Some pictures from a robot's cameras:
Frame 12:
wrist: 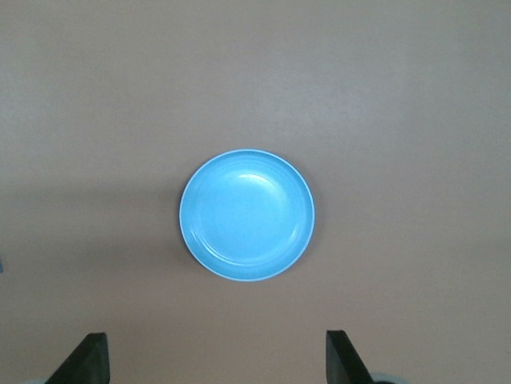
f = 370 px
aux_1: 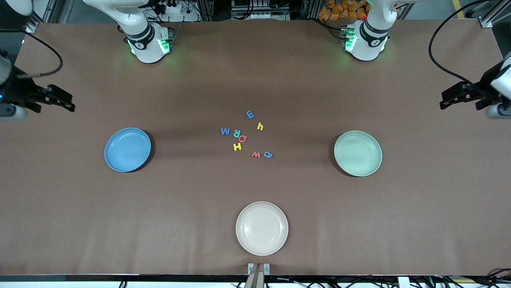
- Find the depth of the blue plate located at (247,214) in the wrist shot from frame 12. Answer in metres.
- 0.565m.
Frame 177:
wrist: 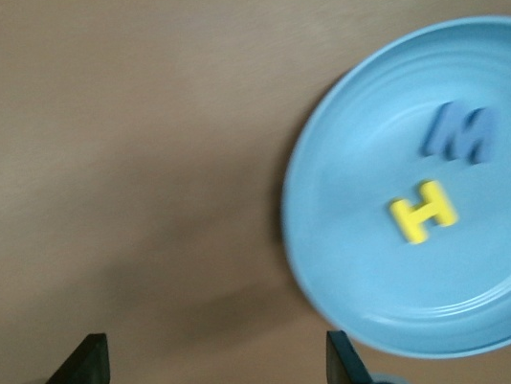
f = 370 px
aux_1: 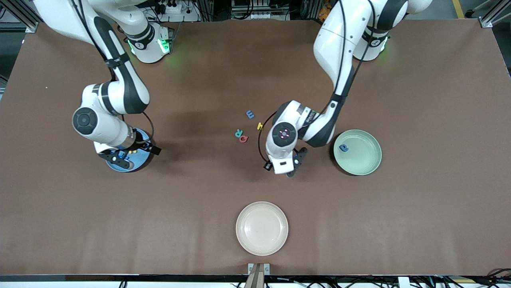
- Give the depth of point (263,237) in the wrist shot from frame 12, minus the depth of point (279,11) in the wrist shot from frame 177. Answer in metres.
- 0.359m.
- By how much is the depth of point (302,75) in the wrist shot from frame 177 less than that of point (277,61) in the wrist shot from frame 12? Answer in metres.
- 0.321m.
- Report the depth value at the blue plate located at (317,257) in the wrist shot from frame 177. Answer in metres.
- 0.229m.
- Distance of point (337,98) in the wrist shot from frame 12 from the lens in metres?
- 0.550m.
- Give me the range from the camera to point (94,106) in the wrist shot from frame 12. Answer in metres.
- 0.539m.
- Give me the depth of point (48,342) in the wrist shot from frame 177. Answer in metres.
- 0.251m.
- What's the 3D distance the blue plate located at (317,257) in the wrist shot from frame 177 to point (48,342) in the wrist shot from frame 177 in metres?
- 0.196m.
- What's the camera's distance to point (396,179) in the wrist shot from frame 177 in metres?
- 0.231m.
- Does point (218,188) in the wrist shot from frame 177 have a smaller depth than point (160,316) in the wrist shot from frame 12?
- Yes.
